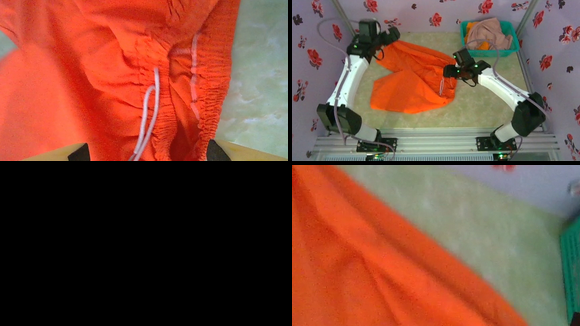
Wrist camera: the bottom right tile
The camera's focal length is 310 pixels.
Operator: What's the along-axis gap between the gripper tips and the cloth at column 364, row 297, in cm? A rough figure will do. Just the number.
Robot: 23
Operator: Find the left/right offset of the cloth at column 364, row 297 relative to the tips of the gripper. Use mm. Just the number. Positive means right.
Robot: -68
